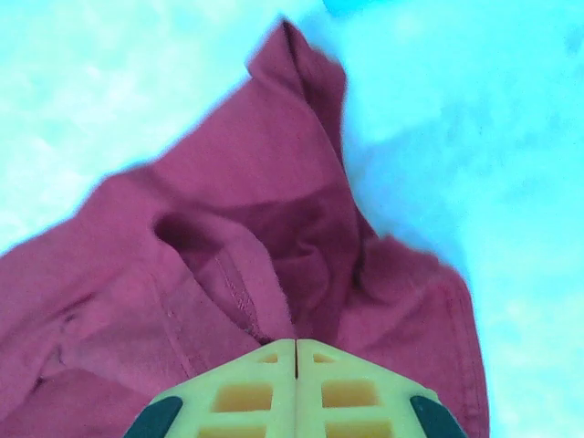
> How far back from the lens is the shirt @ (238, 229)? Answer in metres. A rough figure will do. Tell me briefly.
Looks like 0.23m.
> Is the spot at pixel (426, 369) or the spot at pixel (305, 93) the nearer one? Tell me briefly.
Closer: the spot at pixel (426, 369)
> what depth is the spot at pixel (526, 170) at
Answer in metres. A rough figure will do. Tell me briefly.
Approximately 0.19m.
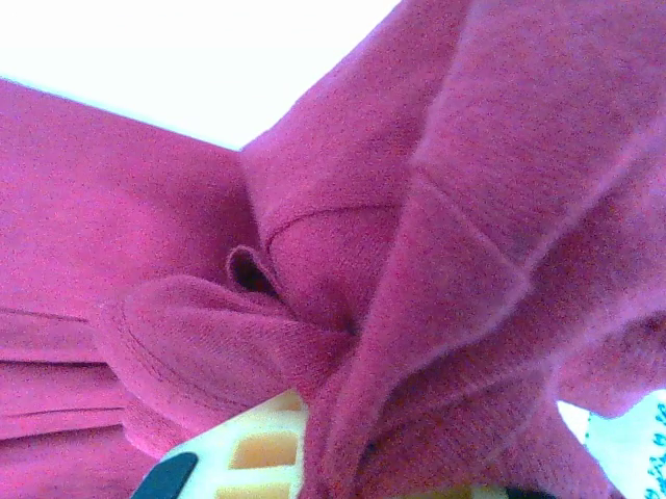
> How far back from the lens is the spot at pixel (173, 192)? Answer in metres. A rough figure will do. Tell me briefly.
Looks like 0.21m.
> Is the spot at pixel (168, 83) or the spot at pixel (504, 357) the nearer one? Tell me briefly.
Closer: the spot at pixel (504, 357)
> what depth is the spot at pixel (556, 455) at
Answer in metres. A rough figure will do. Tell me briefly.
Approximately 0.06m.
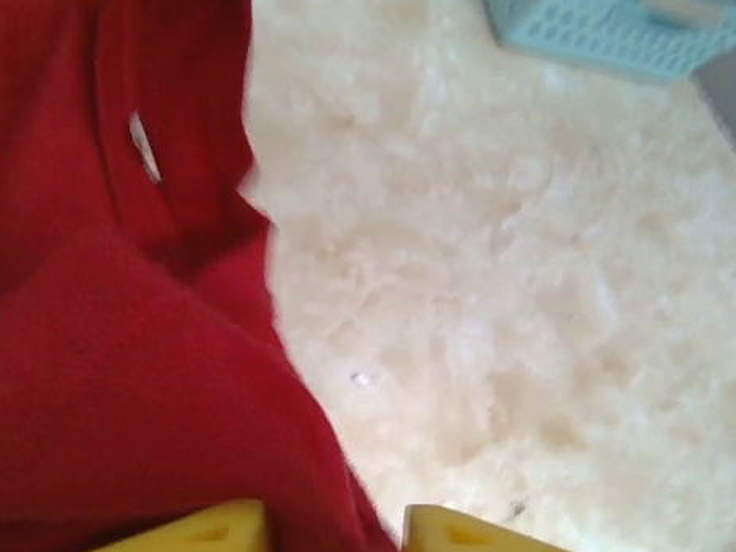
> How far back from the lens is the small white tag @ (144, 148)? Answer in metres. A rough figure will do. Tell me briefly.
Looks like 0.25m.
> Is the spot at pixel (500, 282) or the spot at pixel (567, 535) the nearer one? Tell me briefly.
Closer: the spot at pixel (567, 535)
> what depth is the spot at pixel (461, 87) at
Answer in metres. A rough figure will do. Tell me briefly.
Approximately 0.43m.
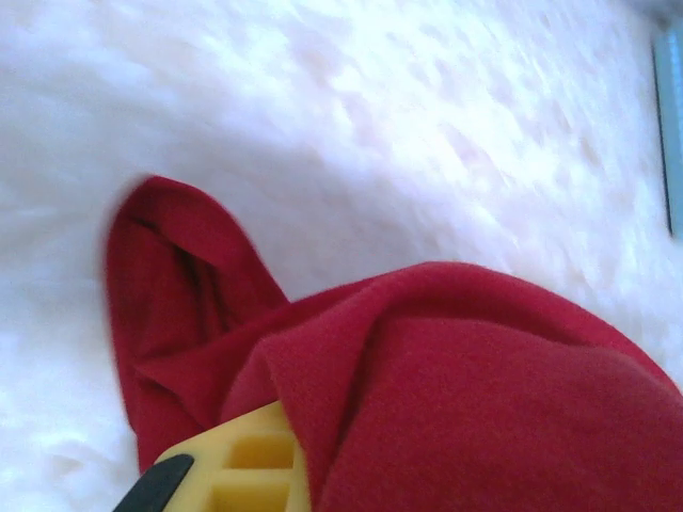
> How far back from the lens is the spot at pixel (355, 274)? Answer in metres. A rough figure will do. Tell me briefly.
Looks like 0.25m.
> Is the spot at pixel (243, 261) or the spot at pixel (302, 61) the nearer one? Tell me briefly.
Closer: the spot at pixel (243, 261)
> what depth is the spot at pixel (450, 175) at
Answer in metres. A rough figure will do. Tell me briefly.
Approximately 0.30m.
